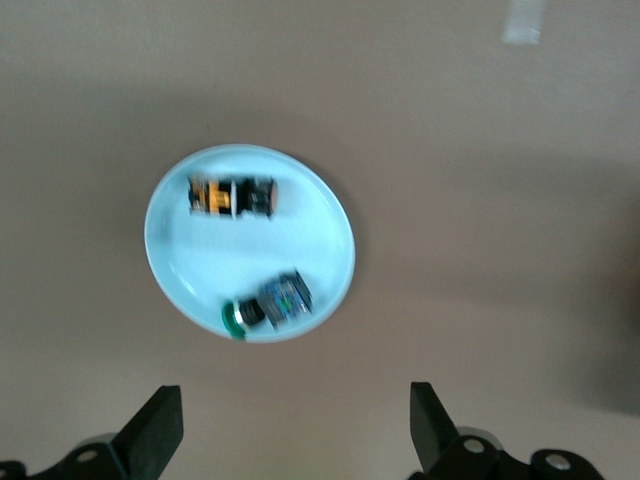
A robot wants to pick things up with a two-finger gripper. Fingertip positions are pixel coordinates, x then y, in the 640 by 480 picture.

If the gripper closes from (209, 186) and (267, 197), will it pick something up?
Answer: No

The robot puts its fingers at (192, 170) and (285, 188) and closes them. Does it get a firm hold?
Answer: Yes

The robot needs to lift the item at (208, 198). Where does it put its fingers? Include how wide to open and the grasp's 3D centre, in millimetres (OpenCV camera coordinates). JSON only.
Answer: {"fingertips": [[187, 182], [290, 201]], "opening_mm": 88, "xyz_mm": [-71, -44, 327]}

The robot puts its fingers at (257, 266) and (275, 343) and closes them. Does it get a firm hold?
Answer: Yes

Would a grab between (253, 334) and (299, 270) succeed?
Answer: No

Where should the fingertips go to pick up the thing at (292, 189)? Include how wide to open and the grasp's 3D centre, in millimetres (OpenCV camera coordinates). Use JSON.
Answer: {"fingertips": [[268, 263], [281, 341]], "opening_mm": 87, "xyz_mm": [-46, 57, 372]}

